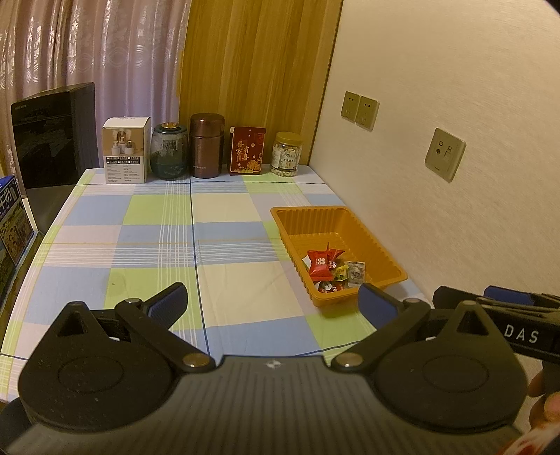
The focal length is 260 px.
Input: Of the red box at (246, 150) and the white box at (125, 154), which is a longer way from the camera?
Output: the red box
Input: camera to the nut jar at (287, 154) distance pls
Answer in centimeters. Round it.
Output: 87 centimeters
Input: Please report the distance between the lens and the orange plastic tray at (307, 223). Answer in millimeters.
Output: 635 millimeters
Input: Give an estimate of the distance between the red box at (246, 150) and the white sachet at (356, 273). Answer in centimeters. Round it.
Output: 52 centimeters
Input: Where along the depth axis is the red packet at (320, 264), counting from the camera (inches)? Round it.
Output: 19 inches
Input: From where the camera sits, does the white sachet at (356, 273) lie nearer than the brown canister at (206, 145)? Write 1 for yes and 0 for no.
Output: 1
